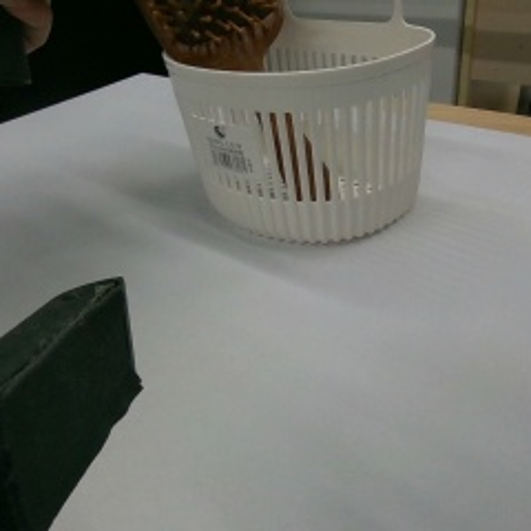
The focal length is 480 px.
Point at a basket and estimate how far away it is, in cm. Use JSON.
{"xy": [306, 129], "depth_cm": 23.9}
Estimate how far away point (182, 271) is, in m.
0.28
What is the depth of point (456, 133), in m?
0.40
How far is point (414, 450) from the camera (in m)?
0.18
